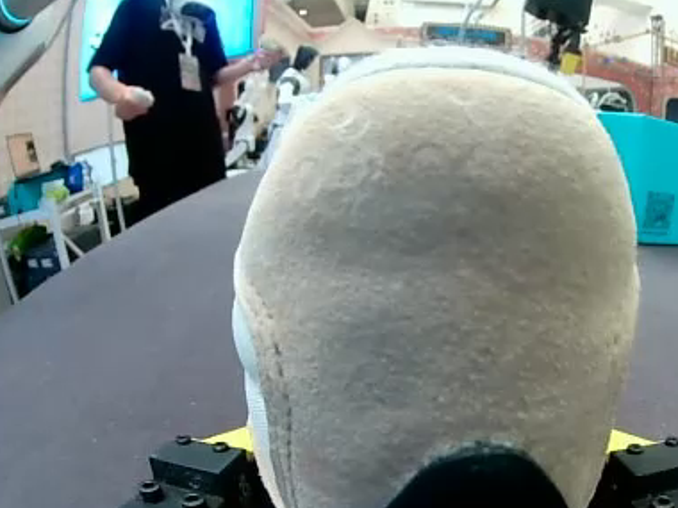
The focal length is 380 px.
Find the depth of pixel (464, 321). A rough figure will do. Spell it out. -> two inches
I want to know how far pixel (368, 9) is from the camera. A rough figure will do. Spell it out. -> two hundred seventeen inches
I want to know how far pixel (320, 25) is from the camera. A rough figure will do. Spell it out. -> two hundred twenty-two inches
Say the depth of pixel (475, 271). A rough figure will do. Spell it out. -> two inches
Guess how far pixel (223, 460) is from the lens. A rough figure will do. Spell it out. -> three inches
